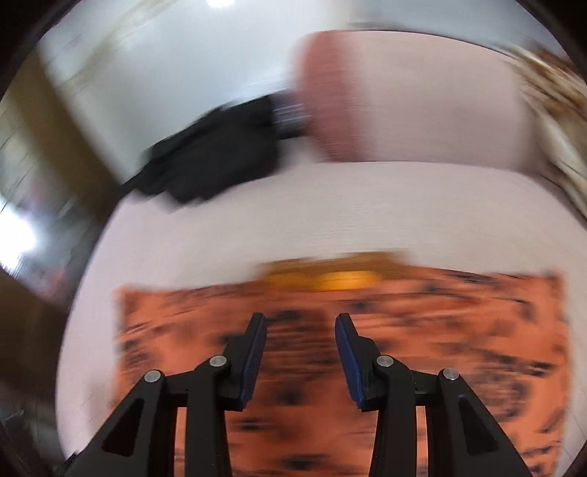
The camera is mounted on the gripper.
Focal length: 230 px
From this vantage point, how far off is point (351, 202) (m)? Around 0.23 m.
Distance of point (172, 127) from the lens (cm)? Around 58 cm.
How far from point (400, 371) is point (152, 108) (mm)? Around 859 mm.
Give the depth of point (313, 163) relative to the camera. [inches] Around 11 in.
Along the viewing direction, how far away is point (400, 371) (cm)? Around 7 cm.
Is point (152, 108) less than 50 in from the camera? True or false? True.
